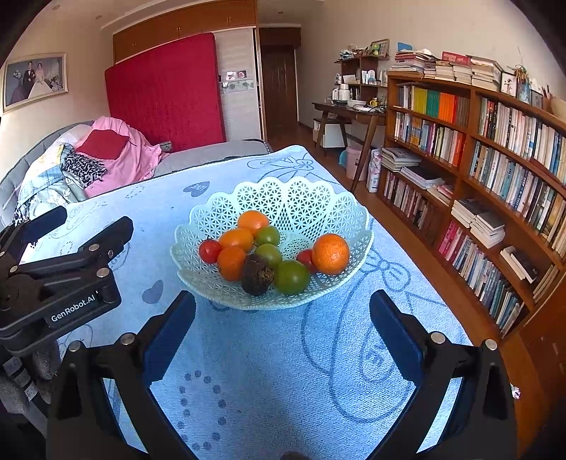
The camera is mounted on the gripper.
After turning this image a quarter turn clockwise, is the larger orange at pixel [331, 251] above or below the small red tomato at pixel [209, 249]? -> below
Someone named the side of the larger orange at pixel [331, 251] that the small red tomato at pixel [209, 249] is on and got it wrong. Which side did they name, left or right? -> right
